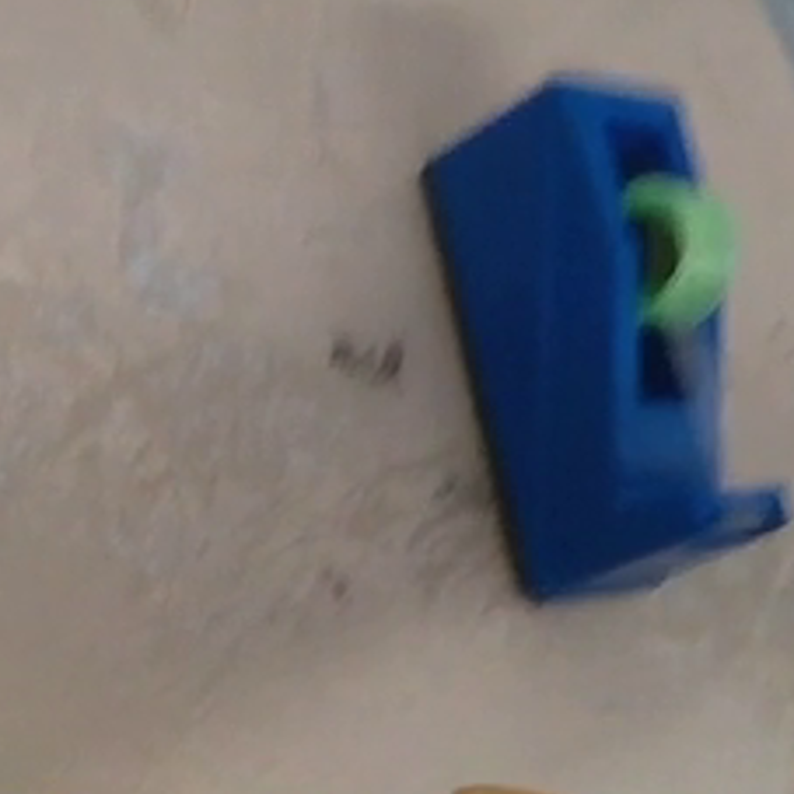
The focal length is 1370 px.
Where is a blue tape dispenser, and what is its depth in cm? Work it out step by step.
Location: (582, 351)
Edges: (467, 365), (729, 302)
Size in pixels = sqrt((729 - 467)^2 + (365 - 302)^2) = 269 px
Real size: about 8.2 cm
Depth = focal length * real size / size in pixels = 1370 * 8.2 / 269 = 41.8 cm
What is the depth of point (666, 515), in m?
0.385
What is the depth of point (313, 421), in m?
0.400
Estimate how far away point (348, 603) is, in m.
0.385
